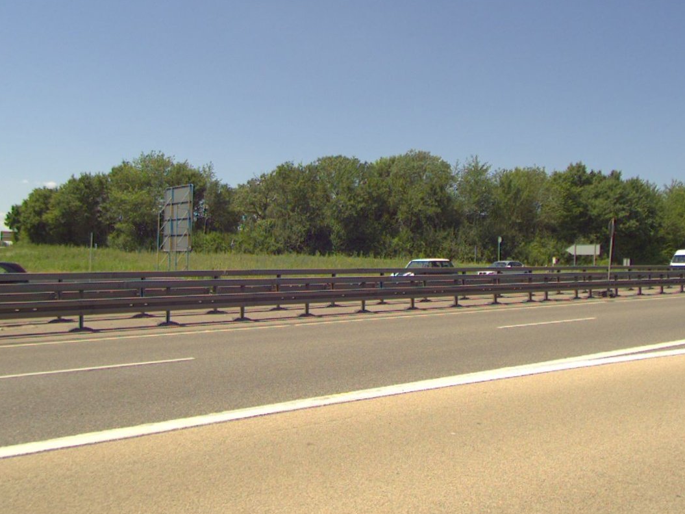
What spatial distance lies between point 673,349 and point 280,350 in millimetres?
5429

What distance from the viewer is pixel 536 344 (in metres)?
9.83

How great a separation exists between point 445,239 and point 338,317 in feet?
221

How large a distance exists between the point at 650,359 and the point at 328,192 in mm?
70773

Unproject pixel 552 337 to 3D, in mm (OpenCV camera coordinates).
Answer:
(3311, 1222, 10561)

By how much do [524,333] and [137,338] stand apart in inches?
261

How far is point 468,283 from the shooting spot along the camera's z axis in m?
20.8

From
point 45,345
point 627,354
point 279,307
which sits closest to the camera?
point 627,354

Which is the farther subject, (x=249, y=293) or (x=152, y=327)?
(x=249, y=293)

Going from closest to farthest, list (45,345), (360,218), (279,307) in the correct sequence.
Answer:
1. (45,345)
2. (279,307)
3. (360,218)

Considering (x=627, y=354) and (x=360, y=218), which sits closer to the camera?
(x=627, y=354)

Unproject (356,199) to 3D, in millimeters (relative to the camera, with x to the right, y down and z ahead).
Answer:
(1585, -6756, 78139)

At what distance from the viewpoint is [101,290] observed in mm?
14845

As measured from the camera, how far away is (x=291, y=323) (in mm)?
13382

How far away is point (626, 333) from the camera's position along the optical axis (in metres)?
11.2

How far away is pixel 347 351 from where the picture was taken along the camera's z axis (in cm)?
917

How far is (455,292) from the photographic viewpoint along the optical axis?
2229cm

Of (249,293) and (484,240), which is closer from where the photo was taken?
(249,293)

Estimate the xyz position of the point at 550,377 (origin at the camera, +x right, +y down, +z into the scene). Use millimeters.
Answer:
(2249, 1254, 7260)

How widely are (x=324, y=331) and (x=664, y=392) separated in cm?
589

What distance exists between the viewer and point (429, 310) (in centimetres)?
1657

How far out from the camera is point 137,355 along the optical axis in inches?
344

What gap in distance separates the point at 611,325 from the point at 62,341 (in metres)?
9.90
